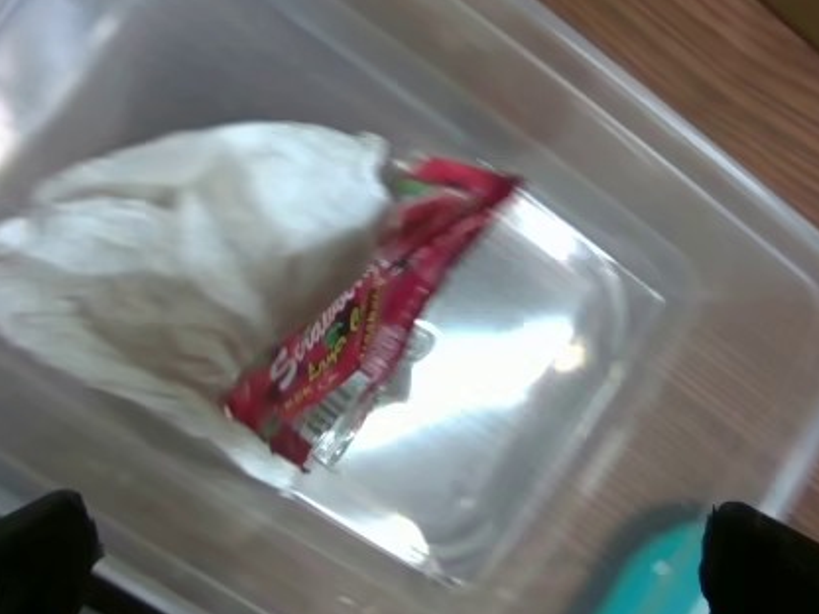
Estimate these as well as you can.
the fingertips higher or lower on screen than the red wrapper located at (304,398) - Lower.
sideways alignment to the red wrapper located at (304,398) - Left by 1.3 inches.
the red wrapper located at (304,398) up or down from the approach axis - Down.
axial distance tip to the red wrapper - 4.7 inches.
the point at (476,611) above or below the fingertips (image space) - Below.
